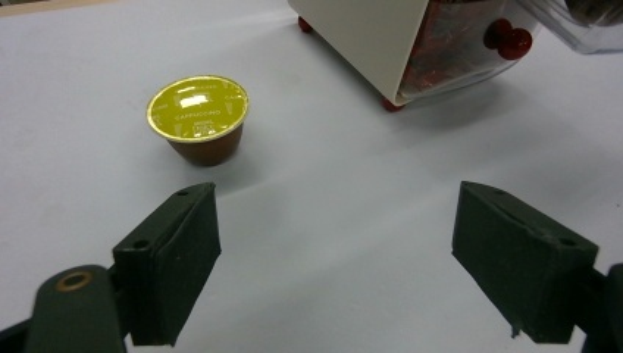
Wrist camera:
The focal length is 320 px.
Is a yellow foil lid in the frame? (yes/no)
Yes

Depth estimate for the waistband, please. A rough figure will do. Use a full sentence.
I don't see any waistband in this image.

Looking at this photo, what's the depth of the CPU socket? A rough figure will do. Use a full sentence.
I can't find the CPU socket in this picture.

